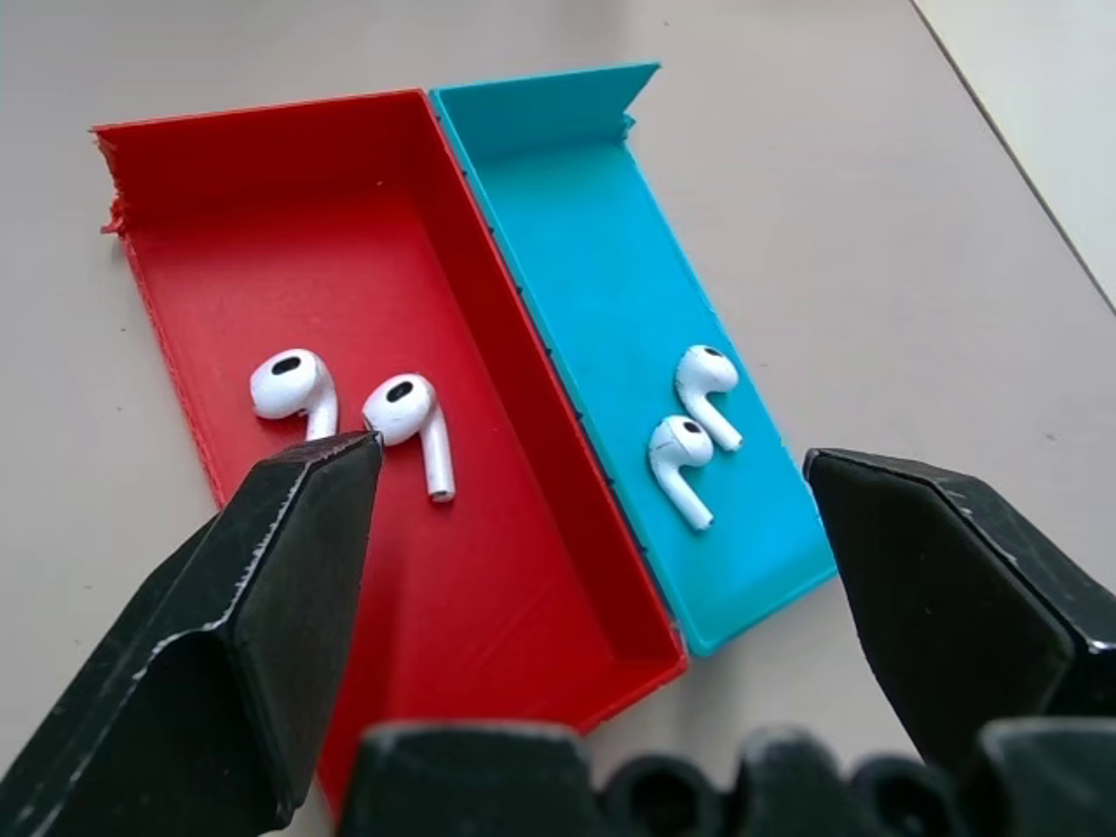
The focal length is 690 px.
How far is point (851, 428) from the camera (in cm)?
21.2
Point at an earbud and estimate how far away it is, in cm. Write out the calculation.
Location: (401, 408)
Endpoints: (382, 386), (452, 466)
Size in pixels = √((452 - 382)² + (466 - 386)²) = 106 px
Physical size ≈ 2.4 cm
Depth = focal length × physical size / size in pixels = 690 × 2.4 / 106 = 15.6 cm
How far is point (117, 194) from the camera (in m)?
0.149
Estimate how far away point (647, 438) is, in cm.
18.5
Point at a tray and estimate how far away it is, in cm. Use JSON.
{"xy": [319, 225], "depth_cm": 17.4}
